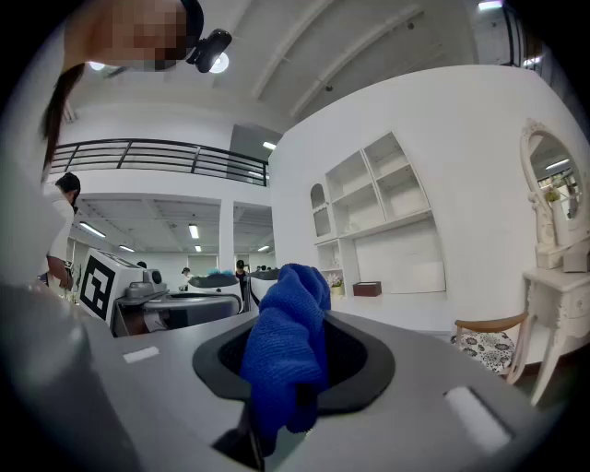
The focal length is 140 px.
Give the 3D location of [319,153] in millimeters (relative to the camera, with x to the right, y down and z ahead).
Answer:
(331, -1195, 1736)

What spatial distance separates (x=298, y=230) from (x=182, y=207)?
2.761m

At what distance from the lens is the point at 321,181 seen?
1331 mm

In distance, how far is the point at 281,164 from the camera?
8.561 feet

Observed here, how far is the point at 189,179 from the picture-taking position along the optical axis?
200.5cm

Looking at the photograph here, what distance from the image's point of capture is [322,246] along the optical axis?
54.70 inches

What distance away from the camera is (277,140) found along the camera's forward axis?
3.972 metres

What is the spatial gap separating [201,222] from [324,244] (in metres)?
3.480

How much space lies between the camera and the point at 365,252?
1.192 metres

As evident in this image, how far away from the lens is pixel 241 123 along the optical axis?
3309mm

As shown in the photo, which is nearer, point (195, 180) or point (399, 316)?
point (399, 316)

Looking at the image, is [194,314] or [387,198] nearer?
[194,314]

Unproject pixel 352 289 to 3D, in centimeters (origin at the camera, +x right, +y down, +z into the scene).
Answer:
(49.3, 43.0, 111.4)

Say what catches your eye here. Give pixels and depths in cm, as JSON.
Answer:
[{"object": "cloth", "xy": [284, 355], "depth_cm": 5.4}]

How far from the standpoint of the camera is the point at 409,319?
0.458m

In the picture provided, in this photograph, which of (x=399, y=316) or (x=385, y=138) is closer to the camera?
(x=399, y=316)

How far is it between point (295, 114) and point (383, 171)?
15.992 feet

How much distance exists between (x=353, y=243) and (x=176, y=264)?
541.8 centimetres
